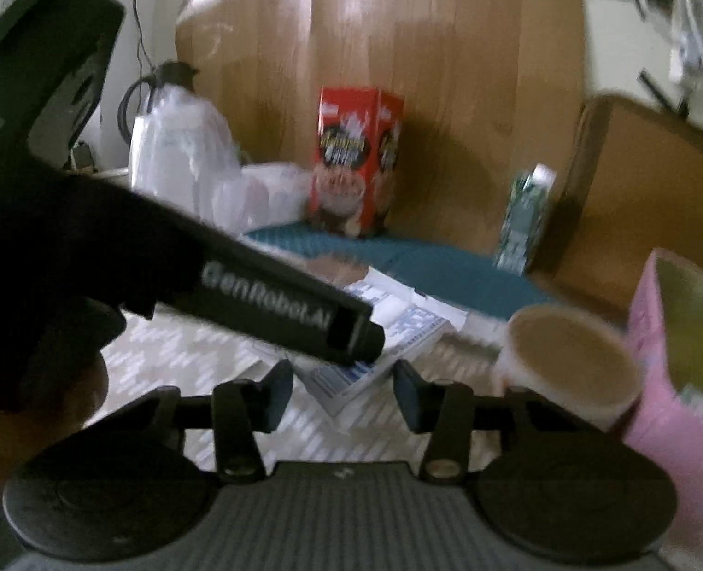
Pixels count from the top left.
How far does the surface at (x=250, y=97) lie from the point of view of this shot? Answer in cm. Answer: The surface at (x=250, y=97) sits about 53.0cm away.
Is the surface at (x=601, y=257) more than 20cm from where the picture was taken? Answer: yes
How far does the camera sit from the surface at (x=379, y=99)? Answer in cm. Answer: About 35.0cm from the camera.
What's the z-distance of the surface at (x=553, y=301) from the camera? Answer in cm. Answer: Roughly 30.8cm from the viewpoint.
